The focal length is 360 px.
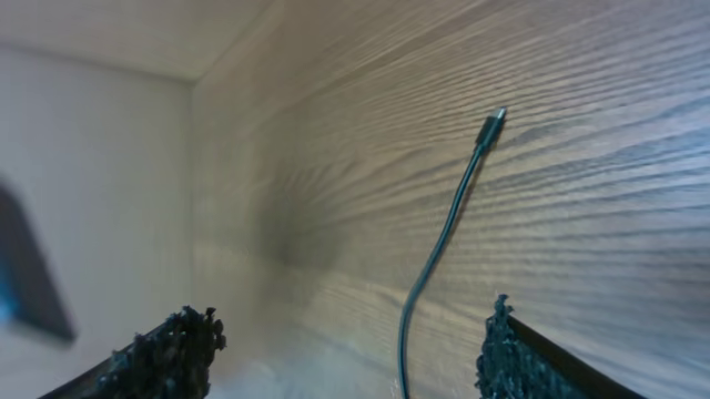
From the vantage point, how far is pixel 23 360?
0.69 meters

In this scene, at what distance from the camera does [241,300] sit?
2.025ft

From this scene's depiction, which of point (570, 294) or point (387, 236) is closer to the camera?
point (570, 294)

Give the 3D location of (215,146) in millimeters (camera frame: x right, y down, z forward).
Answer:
(-276, -103, 728)

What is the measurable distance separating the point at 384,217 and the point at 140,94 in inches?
29.42

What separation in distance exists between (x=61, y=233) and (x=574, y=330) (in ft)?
2.89

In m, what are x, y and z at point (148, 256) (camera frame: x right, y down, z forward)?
(-0.469, 0.136, 0.824)

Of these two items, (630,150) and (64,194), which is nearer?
(630,150)

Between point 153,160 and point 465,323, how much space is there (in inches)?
32.14

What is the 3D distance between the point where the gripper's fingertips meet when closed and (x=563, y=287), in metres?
0.17

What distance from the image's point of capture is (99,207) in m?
0.76

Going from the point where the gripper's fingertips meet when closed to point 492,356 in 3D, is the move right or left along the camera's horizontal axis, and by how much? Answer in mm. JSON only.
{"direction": "right", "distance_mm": 36}

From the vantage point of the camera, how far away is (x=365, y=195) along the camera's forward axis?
0.35 meters

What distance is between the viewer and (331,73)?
0.40 m

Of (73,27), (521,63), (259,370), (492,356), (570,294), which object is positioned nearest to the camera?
(492,356)

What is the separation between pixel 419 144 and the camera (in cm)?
29.7

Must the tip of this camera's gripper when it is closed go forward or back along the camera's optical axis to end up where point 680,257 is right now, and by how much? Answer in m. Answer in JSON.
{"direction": "forward", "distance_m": 0.073}

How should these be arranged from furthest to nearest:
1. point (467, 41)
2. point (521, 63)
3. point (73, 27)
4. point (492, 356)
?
point (73, 27)
point (467, 41)
point (521, 63)
point (492, 356)

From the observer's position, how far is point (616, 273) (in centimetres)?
18.8

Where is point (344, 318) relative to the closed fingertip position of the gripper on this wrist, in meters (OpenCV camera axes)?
(-0.007, 0.092, 0.283)

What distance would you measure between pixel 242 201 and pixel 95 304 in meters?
0.45

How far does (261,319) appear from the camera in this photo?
548mm

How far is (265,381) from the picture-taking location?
1.759 ft

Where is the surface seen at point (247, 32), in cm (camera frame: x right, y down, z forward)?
(-17.3, -27.6, 59.7)

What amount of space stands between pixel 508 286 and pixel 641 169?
101mm

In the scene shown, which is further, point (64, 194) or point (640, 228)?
point (64, 194)

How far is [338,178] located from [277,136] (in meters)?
0.16
